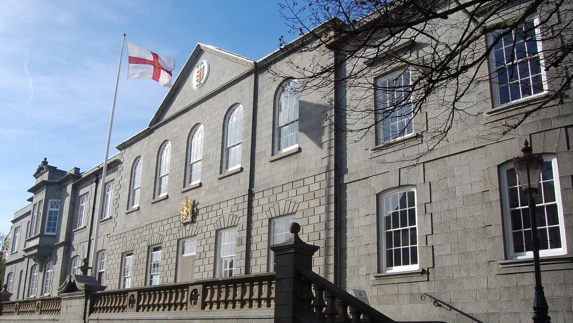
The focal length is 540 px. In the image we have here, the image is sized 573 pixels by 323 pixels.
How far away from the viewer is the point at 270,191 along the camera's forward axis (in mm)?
18391

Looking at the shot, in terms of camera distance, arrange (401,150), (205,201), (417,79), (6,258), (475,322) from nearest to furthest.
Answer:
1. (417,79)
2. (475,322)
3. (401,150)
4. (205,201)
5. (6,258)

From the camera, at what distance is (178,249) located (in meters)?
22.3

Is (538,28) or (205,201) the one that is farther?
(205,201)

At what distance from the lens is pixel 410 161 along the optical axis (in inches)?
564

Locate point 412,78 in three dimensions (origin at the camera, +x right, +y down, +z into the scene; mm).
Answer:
(2283, -1494, 9820)

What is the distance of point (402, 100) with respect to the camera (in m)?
8.92

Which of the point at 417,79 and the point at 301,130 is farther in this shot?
the point at 301,130

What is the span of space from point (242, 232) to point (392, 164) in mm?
6498

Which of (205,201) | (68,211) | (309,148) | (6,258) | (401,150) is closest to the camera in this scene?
(401,150)

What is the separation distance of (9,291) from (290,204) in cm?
3367

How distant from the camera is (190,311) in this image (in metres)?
12.8

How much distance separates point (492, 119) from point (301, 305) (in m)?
6.62

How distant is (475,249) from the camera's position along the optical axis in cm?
1238

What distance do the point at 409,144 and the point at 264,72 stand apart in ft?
25.1

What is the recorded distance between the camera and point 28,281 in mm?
38094

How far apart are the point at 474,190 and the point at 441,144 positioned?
5.27 ft

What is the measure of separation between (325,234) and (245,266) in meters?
3.80

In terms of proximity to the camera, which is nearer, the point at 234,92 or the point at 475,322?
the point at 475,322

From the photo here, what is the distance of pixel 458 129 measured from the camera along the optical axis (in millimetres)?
13547

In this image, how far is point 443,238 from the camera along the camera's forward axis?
43.0 feet

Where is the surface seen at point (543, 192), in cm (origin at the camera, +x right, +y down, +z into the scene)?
(559, 67, 1183)

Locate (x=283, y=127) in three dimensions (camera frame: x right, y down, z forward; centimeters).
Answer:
(-10, -120, 1905)
